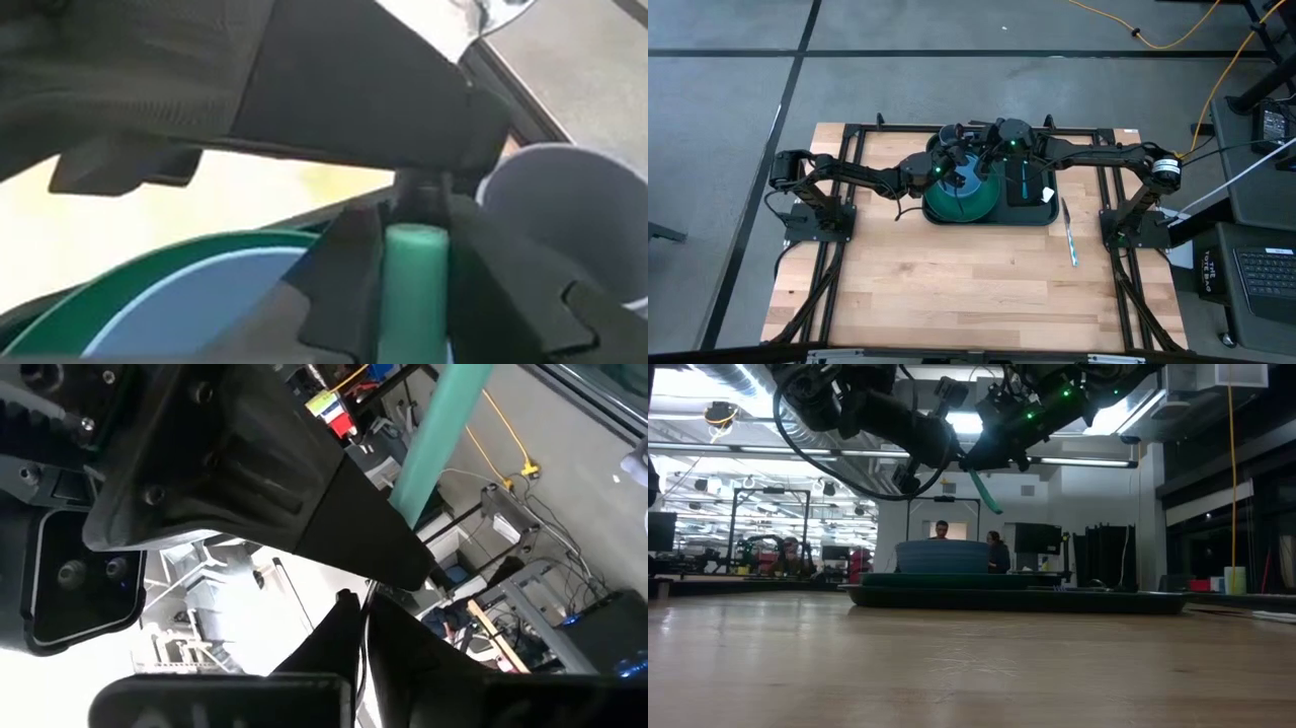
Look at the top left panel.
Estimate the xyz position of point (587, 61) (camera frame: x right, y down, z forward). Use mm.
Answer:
(740, -339, 1729)

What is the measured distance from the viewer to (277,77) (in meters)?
0.094

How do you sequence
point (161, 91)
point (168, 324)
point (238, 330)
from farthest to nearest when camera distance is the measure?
point (168, 324) > point (161, 91) > point (238, 330)

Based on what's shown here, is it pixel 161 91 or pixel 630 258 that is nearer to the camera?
pixel 161 91

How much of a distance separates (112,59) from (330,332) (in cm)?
5.1

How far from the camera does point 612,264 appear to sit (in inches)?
11.88

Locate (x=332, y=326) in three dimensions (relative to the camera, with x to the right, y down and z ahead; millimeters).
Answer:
(1, 14, 64)

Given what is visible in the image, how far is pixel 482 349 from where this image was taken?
83 mm

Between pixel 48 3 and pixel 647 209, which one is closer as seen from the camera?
pixel 48 3

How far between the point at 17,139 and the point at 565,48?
73.90 inches

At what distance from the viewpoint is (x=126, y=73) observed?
3.53 inches

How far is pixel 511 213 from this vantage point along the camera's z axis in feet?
0.940

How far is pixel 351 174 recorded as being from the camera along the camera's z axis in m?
0.396

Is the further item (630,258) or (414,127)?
(630,258)

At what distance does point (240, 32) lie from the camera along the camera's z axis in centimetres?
9.1

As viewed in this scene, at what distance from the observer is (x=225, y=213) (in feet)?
1.244

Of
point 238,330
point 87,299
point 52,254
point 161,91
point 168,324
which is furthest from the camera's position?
point 52,254

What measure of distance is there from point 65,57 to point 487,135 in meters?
0.067

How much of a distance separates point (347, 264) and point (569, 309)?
2.6 centimetres

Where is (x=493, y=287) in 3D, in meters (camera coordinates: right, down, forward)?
(0.021, 0.013, 0.077)

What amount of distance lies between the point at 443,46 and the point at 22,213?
34.2cm

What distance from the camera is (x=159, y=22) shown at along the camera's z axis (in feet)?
0.290
